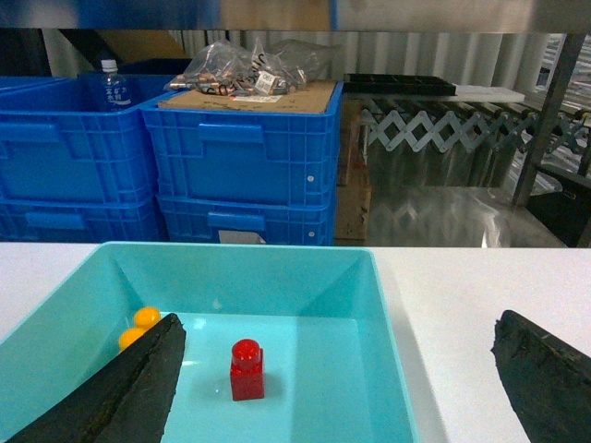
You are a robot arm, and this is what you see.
Q: Which direction would be a mistaken instruction for sliding from the folding conveyor over to the red block located at <247, 372> in this image, left or right?
A: right
Q: Sweeping your gaze down the frame from its upper edge, which would you notice first, the folding conveyor or the red block located at <247, 372>?
A: the folding conveyor
Q: If you cropped rows off the bottom of the photo one at a time, which of the folding conveyor or the red block located at <247, 372> would disappear first?
A: the red block
Q: If I push the folding conveyor from its right side, will it move away from the centre or toward the centre of the photo?
A: toward the centre
Q: If the rule is 'grab the folding conveyor unless it is closer to the camera than the red block located at <247, 372>', should the folding conveyor be grabbed?
A: yes
